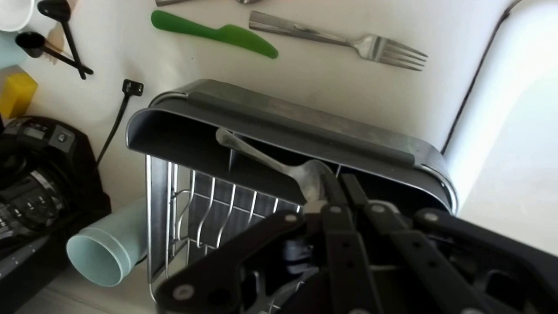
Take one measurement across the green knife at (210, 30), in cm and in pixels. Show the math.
True size ≈ 16.8 cm
Edges: (151, 15), (274, 47)
Apparent size = √((274 - 151)² + (47 - 15)²) = 127 px
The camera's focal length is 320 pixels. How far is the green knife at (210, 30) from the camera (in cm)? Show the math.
Depth = focal length × true size / apparent size = 320 × 16.8 / 127 = 42.3 cm
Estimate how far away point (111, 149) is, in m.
0.54
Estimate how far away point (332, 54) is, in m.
0.37
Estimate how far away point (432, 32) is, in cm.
33.4
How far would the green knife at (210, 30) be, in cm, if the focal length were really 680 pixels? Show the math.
Depth = focal length × true size / apparent size = 680 × 16.8 / 127 = 90.0 cm
